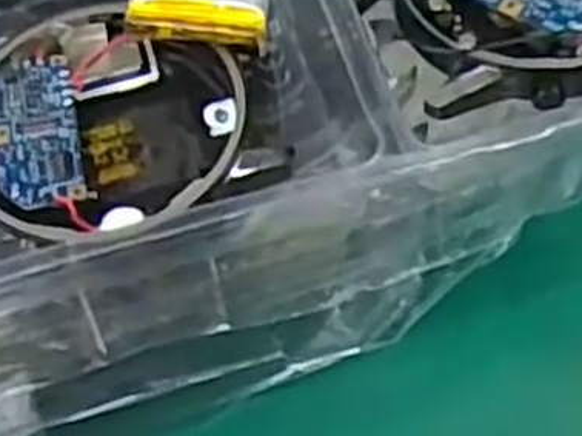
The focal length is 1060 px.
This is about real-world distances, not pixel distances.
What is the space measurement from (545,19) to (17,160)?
82 millimetres

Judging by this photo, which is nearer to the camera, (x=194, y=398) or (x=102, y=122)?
(x=102, y=122)

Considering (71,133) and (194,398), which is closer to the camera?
(71,133)

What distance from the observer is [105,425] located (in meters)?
0.20

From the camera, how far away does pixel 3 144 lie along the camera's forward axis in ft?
0.50

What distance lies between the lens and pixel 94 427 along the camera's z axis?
0.647ft

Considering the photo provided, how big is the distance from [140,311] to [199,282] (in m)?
0.01

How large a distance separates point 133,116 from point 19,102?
19mm

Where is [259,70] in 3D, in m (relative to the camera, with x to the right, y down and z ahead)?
(-0.005, -0.025, 0.178)

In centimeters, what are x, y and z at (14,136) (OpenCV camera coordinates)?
(-4.0, -1.2, 15.3)

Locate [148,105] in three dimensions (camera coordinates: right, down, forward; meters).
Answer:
(-0.023, -0.018, 0.169)

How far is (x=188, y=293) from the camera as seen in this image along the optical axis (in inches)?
6.53

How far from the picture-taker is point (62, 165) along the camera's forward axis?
0.15 meters

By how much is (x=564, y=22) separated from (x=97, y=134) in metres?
0.07

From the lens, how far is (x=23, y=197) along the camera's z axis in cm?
14.7

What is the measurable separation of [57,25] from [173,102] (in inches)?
0.89

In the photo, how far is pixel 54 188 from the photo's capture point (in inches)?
5.81

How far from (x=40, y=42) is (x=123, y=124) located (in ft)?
0.06

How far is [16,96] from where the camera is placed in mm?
157

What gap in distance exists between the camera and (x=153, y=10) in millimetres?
158
